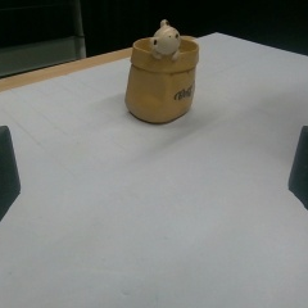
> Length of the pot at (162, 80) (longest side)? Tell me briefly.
It's about 10.3 centimeters long.
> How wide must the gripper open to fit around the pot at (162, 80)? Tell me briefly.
roughly 7.3 centimeters
